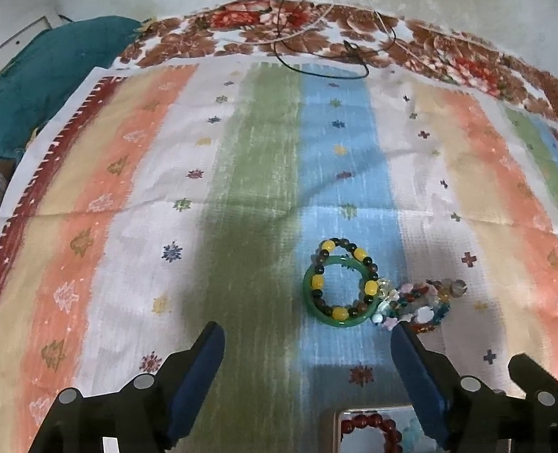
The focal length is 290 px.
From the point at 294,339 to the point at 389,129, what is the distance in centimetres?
34.9

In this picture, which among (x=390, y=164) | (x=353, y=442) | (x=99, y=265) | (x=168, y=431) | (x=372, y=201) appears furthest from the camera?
(x=390, y=164)

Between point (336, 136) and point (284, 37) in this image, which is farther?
point (284, 37)

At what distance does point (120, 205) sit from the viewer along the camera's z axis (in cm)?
32.6

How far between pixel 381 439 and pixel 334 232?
0.704 ft

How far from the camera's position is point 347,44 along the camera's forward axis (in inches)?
23.65

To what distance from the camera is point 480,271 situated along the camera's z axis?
27.0cm

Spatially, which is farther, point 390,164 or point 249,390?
point 390,164

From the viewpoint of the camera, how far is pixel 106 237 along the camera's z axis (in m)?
0.296

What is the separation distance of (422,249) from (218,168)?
0.868 ft

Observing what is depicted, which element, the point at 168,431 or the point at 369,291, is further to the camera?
the point at 369,291

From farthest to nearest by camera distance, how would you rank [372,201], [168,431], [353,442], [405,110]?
1. [405,110]
2. [372,201]
3. [353,442]
4. [168,431]

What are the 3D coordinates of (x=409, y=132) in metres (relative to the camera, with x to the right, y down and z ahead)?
(0.207, -0.158, 0.414)

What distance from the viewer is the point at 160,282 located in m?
0.268

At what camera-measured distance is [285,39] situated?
0.606 m

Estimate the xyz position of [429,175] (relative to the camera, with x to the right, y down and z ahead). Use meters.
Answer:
(0.203, -0.075, 0.351)

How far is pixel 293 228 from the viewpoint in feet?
1.011

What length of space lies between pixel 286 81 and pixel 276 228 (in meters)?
0.332

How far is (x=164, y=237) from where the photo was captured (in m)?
0.297

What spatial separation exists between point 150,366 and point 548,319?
0.466 m

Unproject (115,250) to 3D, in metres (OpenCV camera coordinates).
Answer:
(-0.186, 0.022, 0.287)

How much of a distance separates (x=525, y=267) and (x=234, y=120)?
470 mm

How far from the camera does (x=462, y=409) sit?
0.057 meters
